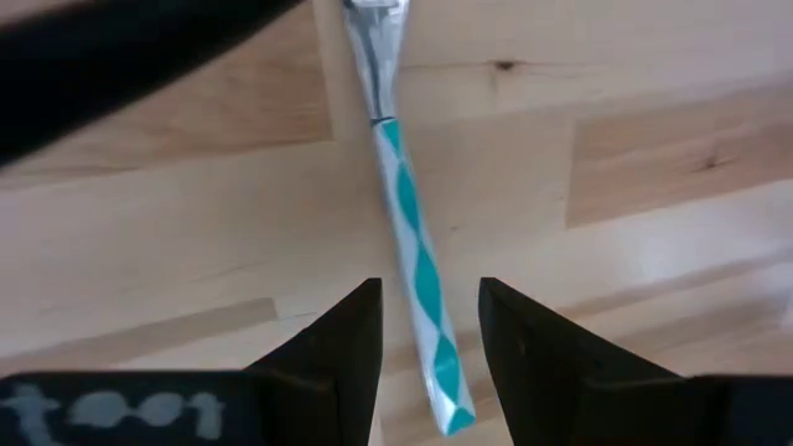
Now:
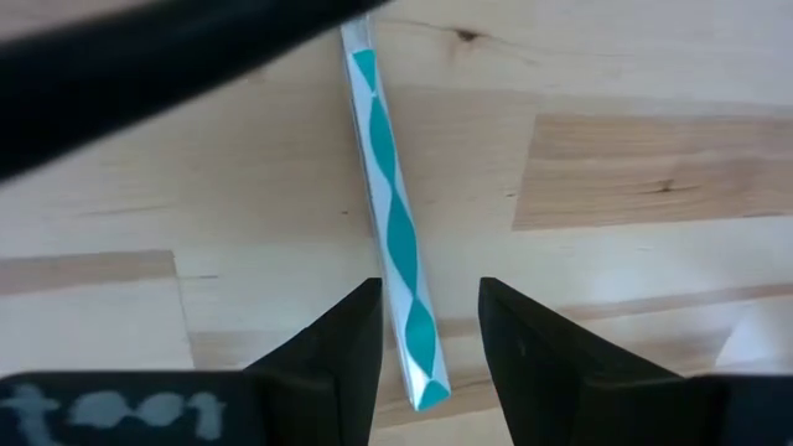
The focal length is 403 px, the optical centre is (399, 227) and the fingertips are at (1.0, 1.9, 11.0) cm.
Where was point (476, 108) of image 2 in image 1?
[520, 127]
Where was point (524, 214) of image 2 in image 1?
[575, 213]
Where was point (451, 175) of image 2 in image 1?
[503, 190]
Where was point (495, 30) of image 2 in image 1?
[528, 57]
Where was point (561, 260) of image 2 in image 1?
[613, 247]
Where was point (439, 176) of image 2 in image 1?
[492, 194]
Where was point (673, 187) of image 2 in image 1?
[717, 162]
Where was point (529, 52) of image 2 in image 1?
[565, 69]
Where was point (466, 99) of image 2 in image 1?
[510, 121]
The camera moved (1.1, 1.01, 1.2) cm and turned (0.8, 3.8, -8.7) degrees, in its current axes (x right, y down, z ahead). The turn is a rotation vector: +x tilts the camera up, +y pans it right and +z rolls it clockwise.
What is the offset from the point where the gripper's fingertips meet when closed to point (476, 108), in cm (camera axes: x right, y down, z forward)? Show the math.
Same point in image 1: (520, 127)
Lens distortion: small
Corrected for the turn = (520, 127) rotated by (-0.8, -3.8, 8.7) degrees = (504, 152)
Shift in y = 152 − 108 = 44 px
Pixels from centre = 152 − 227 = -75 px
Depth = (focal length × move down − pixels from centre × move ahead) / shift = (403 × 1.01 − (-75) × 1.2) / 44 = (407.03 − (-90)) / 44 = 497.03 / 44 = 11.3 cm
Right of the camera = (x − centre x) × depth / focal length = (476 − 399) × 11.3 / 403 = 2.2 cm
Down from the camera = (y − centre y) × depth / focal length = (108 − 227) × 11.3 / 403 = -3.3 cm
From the fingertips = (right, down, depth) − fingertips = (2.2, -3.3, 11.3) − (1.0, 1.9, 11.0) = (1.2, -5.2, 0.3) cm
Between the fingers? no
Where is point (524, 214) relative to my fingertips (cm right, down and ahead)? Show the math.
Same point in image 1: (575, 213)
Lens distortion: small
Corrected for the turn = (575, 213) rotated by (-0.8, -3.8, 8.7) degrees = (544, 243)
Shift in y = 243 − 214 = 29 px
Pixels from centre = 243 − 227 = 16 px
Depth = (focal length × move down − pixels from centre × move ahead) / shift = (403 × 1.01 − 16 × 1.2) / 29 = (407.03 − 19.2) / 29 = 387.83 / 29 = 13.4 cm
Right of the camera = (x − centre x) × depth / focal length = (524 − 399) × 13.4 / 403 = 4.2 cm
Down from the camera = (y − centre y) × depth / focal length = (214 − 227) × 13.4 / 403 = -0.4 cm
From the fingertips = (right, down, depth) − fingertips = (4.2, -0.4, 13.4) − (1.0, 1.9, 11.0) = (3.2, -2.3, 2.4) cm
Between the fingers? no
